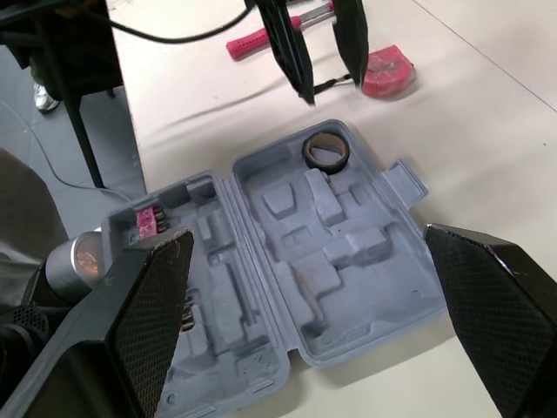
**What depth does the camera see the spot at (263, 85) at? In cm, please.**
40.6 cm.

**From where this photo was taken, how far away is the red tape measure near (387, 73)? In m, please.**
0.358 m.

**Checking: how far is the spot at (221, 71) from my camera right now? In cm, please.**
43.3 cm.

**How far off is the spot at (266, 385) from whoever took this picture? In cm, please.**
22.1 cm.

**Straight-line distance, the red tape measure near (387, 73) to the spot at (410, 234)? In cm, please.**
18.7 cm.

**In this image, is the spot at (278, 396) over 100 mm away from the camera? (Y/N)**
Y.

